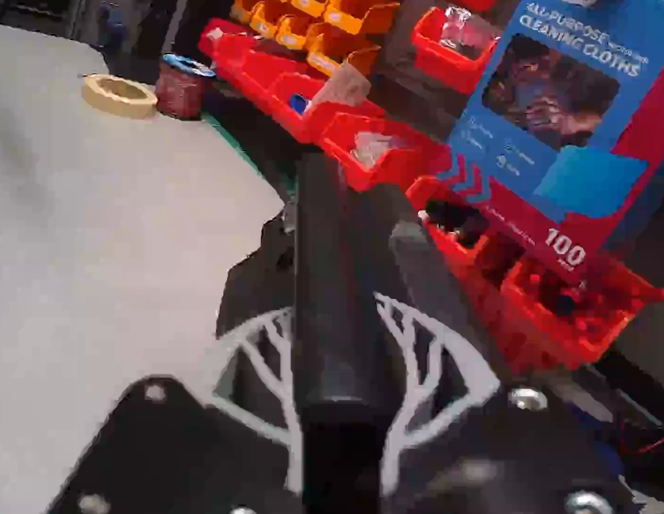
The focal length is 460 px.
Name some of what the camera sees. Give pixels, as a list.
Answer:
- masking tape roll (119, 94)

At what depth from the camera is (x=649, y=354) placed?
0.470 metres

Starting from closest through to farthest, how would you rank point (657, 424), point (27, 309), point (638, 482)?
point (27, 309), point (638, 482), point (657, 424)

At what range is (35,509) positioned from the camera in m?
0.221

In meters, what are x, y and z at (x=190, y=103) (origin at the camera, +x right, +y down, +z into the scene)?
(-0.242, -0.255, 0.740)

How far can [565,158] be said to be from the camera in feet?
1.201

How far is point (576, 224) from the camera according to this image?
0.370m

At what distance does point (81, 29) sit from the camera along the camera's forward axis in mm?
1904

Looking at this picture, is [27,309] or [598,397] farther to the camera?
[598,397]

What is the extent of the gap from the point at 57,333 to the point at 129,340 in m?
0.051

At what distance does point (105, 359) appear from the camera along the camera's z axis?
0.318 meters

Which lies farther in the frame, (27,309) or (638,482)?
(638,482)

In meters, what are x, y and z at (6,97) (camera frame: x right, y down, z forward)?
(-0.439, -0.202, 0.546)

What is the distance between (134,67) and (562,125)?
0.809 meters

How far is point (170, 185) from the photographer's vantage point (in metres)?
0.549

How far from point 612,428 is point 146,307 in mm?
475

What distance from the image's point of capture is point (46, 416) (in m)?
0.266

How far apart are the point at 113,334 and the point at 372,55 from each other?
1.918 feet
